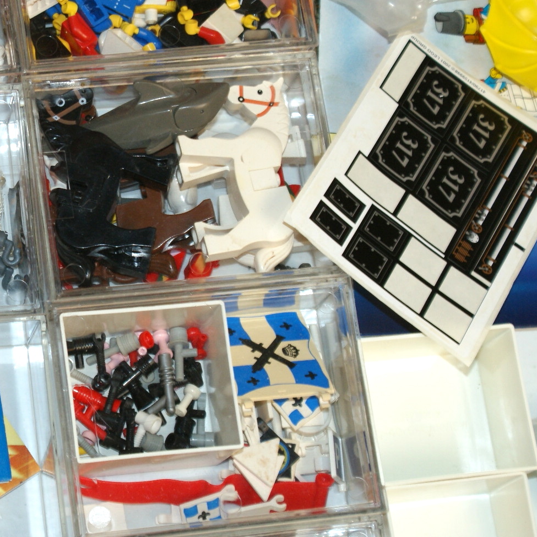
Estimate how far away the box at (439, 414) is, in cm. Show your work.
Endpoints: (371, 414), (526, 399)
Real size ≈ 5.8 cm
Apparent size = √((526 - 371)² + (414 - 399)²) = 156 px
Focal length ≈ 2200 px
Distance from the camera = focal length × real size / apparent size = 2200 × 5.8 / 156 = 81.8 cm
